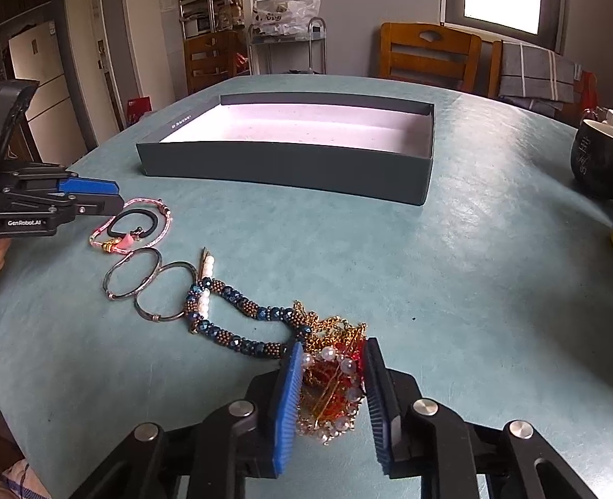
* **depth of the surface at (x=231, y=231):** 8.8 in
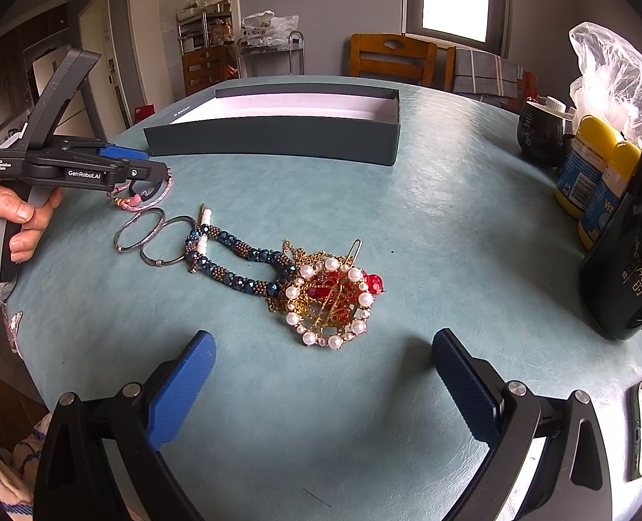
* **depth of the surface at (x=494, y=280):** 5.4 in
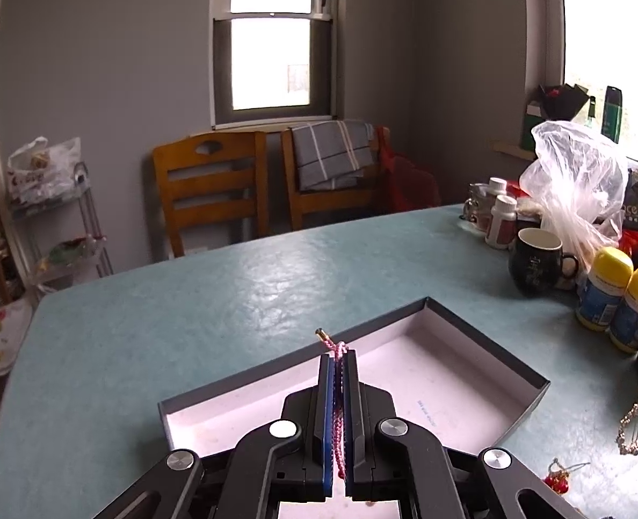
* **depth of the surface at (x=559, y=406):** 9.4 in
